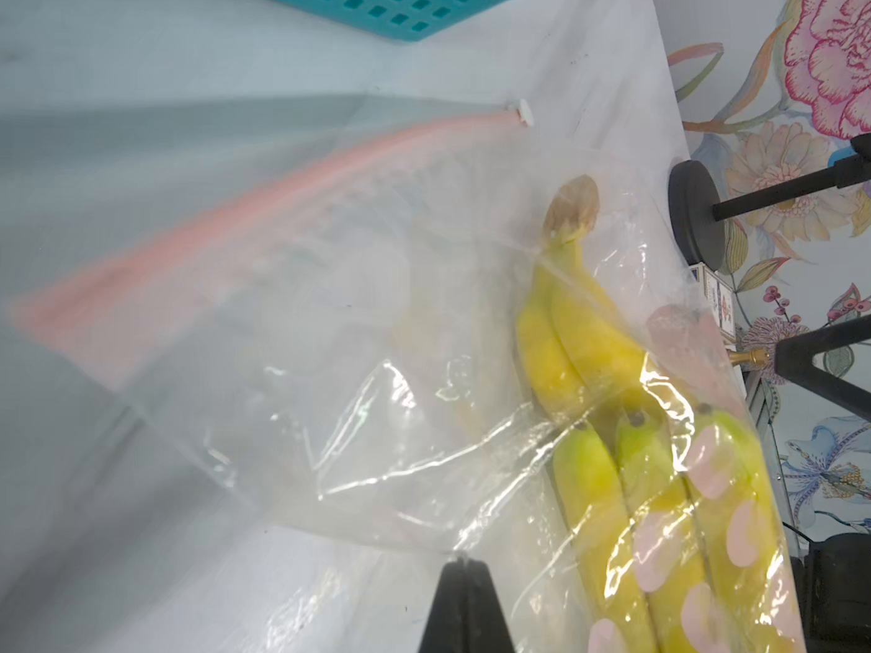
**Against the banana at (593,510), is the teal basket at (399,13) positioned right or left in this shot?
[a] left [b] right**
[a]

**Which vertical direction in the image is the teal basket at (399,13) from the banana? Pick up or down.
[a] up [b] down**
[a]

